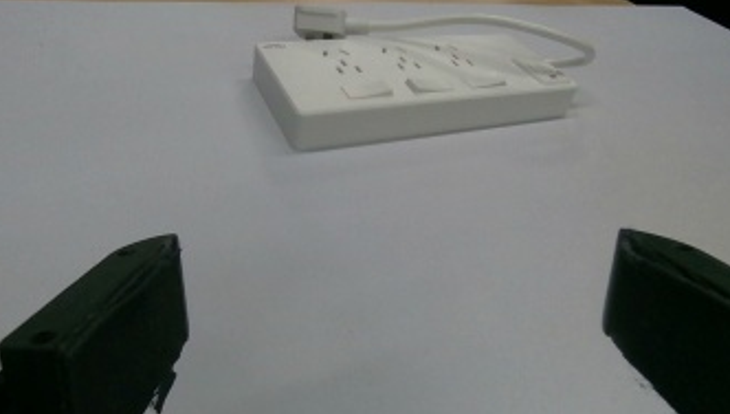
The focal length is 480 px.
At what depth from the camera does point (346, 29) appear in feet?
1.12

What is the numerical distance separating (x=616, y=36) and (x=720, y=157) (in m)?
0.22

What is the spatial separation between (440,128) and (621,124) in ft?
0.52

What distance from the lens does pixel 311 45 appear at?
0.32m

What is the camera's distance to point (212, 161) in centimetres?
25.3

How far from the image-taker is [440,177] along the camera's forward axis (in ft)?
0.92

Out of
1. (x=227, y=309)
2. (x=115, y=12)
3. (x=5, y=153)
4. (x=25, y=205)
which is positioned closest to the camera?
(x=227, y=309)

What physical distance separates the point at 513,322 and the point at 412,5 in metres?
0.37

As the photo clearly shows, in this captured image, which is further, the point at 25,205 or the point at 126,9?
the point at 126,9

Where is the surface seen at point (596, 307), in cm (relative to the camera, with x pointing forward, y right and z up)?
(22.5, 10.8, -4.7)

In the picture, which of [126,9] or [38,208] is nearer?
[38,208]

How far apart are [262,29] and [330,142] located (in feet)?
0.53

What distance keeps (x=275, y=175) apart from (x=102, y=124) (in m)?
0.10

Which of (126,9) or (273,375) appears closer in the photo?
(273,375)

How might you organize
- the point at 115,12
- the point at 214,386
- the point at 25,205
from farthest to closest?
the point at 115,12 → the point at 25,205 → the point at 214,386

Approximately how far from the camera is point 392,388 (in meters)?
0.18

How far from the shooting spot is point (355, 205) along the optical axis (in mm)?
248

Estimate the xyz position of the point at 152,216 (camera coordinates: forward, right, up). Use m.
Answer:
(0.217, -0.099, -0.005)

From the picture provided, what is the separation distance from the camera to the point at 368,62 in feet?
1.03

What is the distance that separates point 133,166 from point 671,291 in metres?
0.24

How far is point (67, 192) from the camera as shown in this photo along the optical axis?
0.22 m

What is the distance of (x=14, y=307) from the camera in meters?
0.17

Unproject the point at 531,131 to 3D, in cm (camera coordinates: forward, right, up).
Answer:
(33.7, 11.5, 5.2)
